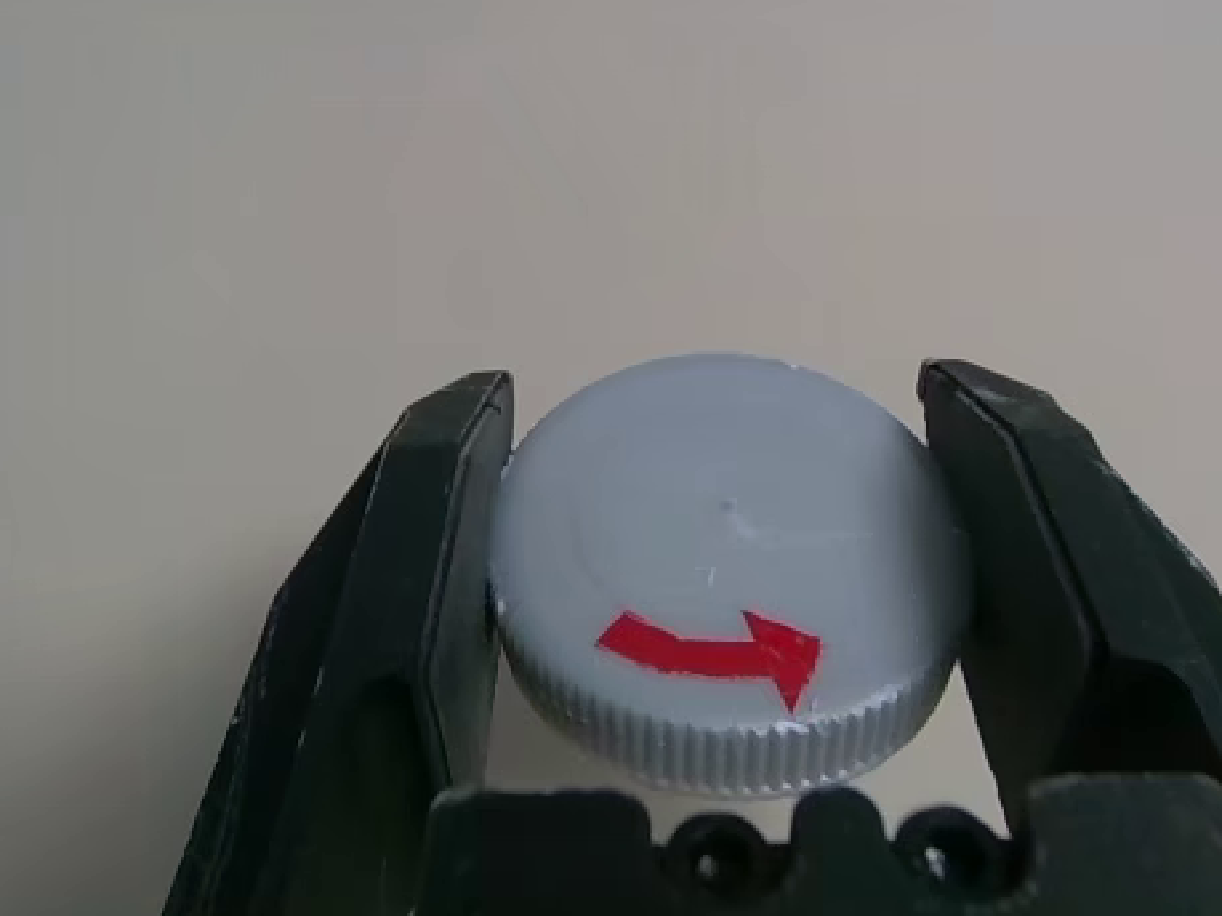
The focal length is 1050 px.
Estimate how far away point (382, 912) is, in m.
0.08
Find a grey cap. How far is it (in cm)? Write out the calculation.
Location: (725, 573)
Edges: (491, 575), (967, 575)
Size in the image = 967 - 491 = 476 px
Real size ≈ 4.8 cm
Depth = focal length · real size / size in the image = 1050 · 4.8 / 476 = 10.6 cm
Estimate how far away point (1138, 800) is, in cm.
6.1
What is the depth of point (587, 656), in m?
0.10
